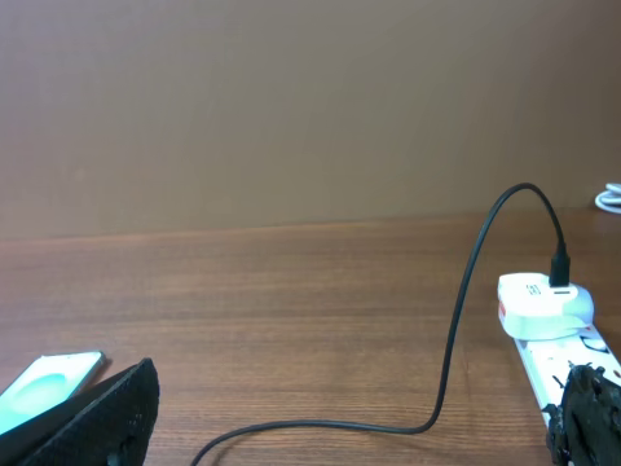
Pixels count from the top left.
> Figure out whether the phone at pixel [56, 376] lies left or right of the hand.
left
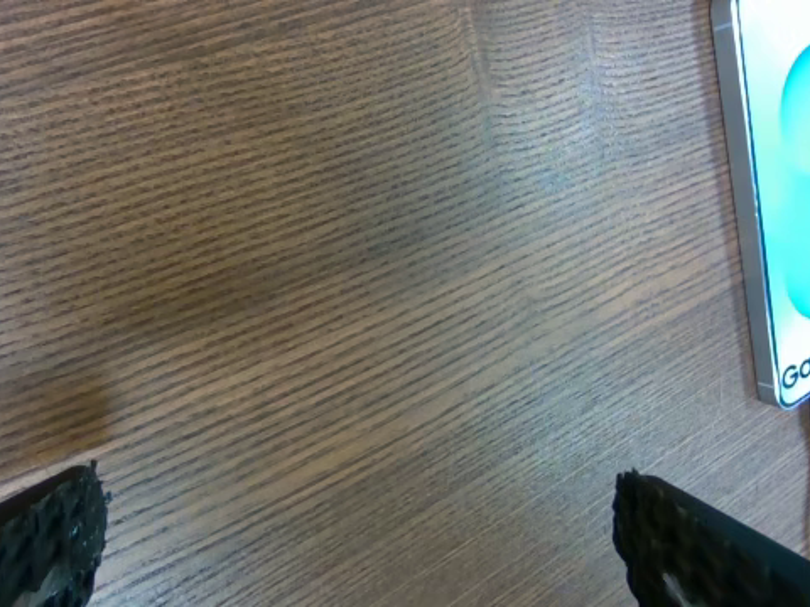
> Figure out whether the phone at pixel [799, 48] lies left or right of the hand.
right
